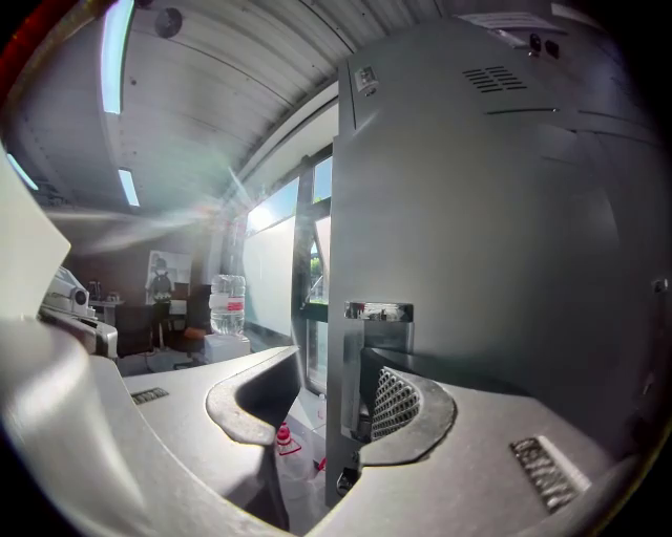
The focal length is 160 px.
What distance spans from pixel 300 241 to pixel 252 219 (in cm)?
148.5

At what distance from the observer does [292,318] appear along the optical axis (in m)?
1.253

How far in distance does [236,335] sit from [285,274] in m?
0.732

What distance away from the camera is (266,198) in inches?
81.49

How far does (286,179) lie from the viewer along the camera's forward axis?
1751 millimetres

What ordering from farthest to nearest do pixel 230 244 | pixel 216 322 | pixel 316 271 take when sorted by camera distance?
pixel 230 244 > pixel 316 271 > pixel 216 322

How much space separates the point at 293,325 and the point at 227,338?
0.517 metres

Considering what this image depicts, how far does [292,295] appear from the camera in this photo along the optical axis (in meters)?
1.262

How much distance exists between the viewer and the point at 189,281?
8.838 feet

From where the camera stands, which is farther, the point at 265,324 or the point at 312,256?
the point at 265,324

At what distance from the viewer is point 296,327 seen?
1.251 m

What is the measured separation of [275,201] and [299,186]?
57.8cm

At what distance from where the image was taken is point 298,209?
1.422m

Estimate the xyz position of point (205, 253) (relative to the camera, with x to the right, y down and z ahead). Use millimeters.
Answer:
(-2683, -361, 2776)

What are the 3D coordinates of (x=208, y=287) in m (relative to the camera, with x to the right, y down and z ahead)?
(-1.855, 0.257, 1.986)

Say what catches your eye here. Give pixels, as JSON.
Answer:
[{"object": "handle plate", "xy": [362, 346]}]

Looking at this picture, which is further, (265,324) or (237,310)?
(265,324)

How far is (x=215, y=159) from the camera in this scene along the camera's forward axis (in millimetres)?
1608
